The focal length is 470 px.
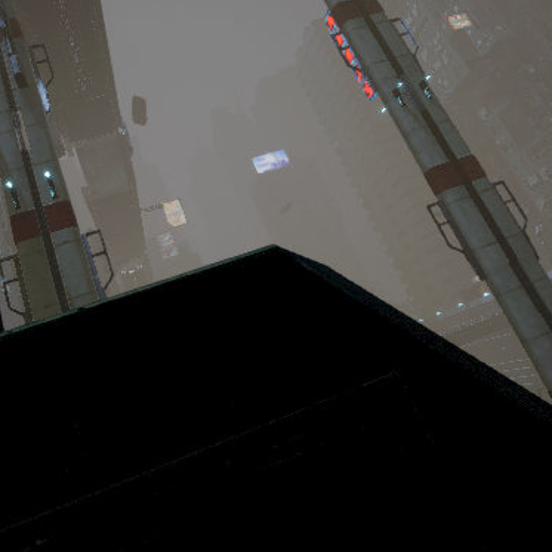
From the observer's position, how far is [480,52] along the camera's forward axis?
64.0 m

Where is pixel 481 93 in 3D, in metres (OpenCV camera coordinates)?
(28.93, -26.70, 70.81)

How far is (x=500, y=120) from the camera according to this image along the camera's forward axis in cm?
6974

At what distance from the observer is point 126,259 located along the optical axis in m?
68.9

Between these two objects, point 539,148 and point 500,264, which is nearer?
point 500,264

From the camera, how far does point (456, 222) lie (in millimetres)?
19557

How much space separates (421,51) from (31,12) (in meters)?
61.7

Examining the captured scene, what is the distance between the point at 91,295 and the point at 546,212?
68.7 metres

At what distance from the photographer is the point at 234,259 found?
109 cm

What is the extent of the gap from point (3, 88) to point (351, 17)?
15.5 m

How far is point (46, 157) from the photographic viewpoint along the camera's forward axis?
54.0ft

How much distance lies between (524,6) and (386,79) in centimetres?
5547

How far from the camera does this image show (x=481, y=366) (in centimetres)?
147

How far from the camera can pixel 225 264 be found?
109 cm

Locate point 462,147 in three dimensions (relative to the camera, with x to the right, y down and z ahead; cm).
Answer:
(746, -544, 2032)

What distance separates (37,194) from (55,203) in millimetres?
733

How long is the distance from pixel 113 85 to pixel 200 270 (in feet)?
145

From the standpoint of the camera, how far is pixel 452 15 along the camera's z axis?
62.8m

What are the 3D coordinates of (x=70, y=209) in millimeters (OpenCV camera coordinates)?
(-7545, -2474, 16197)
